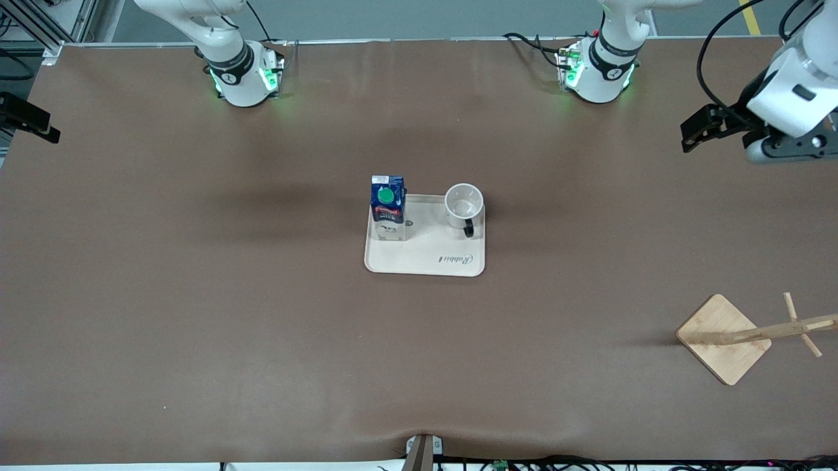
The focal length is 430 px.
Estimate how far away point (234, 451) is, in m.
0.96
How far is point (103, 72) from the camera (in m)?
1.34
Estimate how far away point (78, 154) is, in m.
1.24
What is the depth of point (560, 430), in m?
0.96
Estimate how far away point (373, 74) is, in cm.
130.4
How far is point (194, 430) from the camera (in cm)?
97.9
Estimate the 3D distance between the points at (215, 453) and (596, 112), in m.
1.32
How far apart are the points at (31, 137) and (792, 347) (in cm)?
210.8
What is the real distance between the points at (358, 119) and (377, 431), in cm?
84.0
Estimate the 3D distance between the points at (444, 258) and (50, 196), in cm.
109.6
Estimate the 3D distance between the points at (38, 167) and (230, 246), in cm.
63.2
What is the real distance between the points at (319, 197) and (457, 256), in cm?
41.1
